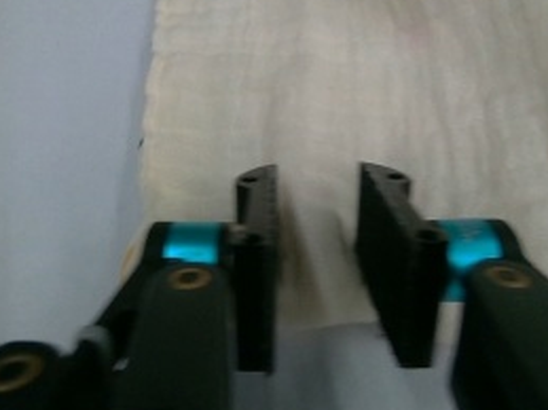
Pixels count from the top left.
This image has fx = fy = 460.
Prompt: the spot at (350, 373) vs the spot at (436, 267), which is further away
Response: spot at (350, 373)

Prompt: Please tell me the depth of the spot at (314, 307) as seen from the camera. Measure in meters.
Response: 0.095

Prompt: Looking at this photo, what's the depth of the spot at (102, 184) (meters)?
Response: 0.121

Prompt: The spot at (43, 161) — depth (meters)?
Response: 0.125

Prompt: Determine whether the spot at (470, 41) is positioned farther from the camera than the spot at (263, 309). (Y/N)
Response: Y

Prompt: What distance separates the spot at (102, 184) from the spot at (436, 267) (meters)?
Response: 0.087

